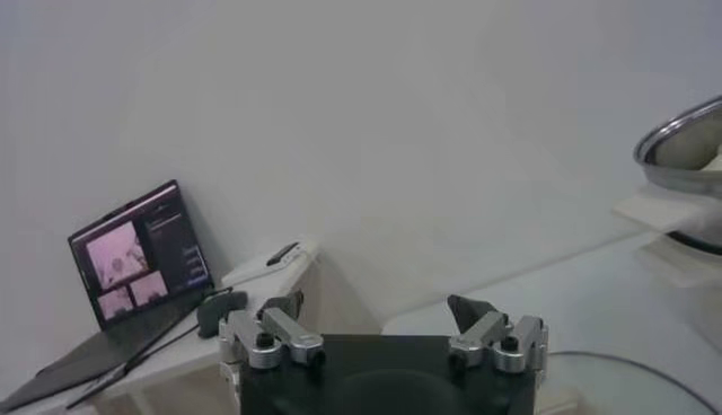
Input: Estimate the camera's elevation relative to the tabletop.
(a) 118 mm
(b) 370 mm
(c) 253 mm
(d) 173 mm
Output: b
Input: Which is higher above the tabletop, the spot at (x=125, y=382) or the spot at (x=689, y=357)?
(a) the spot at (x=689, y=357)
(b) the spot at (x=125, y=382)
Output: b
